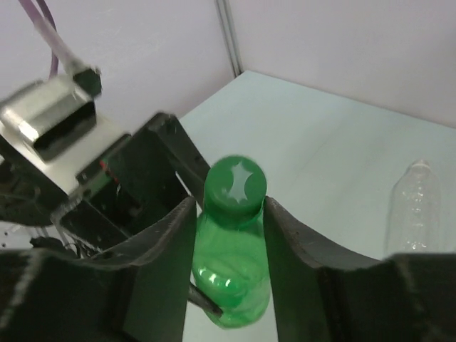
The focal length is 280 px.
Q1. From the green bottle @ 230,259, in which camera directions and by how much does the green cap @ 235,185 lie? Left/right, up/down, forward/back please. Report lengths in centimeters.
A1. 0.2 cm right, then 4.3 cm up, then 2.6 cm back

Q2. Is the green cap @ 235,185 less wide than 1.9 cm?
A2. no

